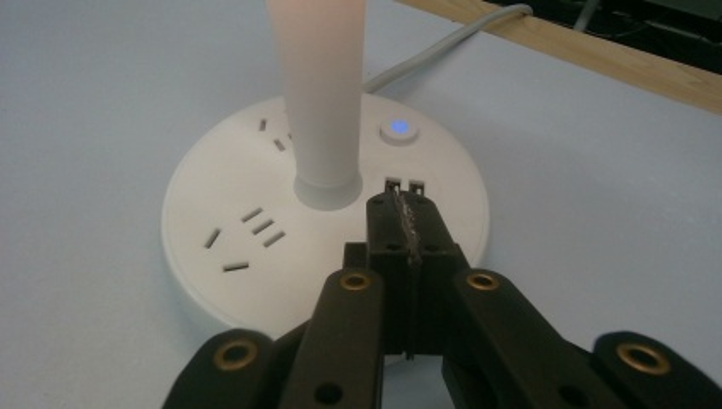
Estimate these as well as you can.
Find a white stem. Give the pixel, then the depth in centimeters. (319, 94), 9 centimetres
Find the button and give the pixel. (397, 128)
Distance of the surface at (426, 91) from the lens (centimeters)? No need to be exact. 22
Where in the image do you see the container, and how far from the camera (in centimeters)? Container not visible
